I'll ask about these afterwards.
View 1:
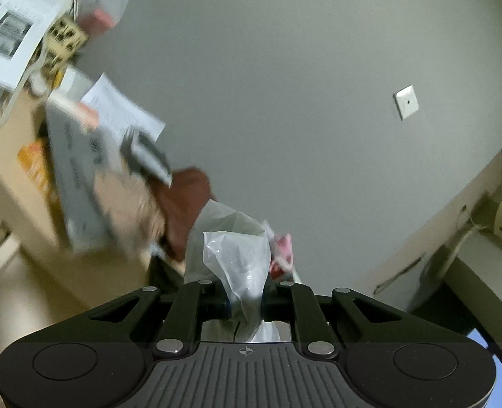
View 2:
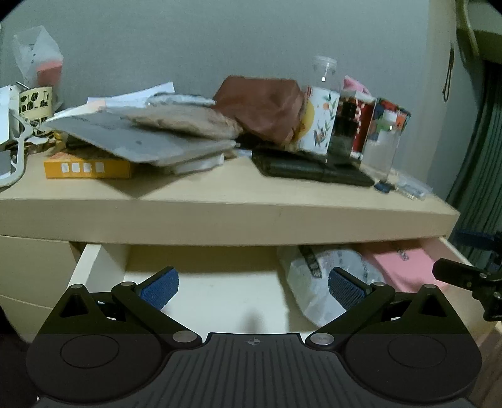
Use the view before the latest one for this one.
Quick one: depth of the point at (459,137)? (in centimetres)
About 70.9 centimetres.
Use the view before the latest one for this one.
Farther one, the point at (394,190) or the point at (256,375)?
The point at (394,190).
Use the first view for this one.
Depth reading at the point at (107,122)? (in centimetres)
About 40.6 centimetres.
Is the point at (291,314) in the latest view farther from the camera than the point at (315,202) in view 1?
No.
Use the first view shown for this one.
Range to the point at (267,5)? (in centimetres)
About 48.2 centimetres.
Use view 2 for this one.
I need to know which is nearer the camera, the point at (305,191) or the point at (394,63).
The point at (305,191).
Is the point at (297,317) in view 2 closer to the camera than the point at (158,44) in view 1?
Yes.
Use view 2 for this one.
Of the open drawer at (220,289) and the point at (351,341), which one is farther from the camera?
The open drawer at (220,289).
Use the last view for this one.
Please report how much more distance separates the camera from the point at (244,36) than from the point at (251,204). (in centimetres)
About 22.8 centimetres.
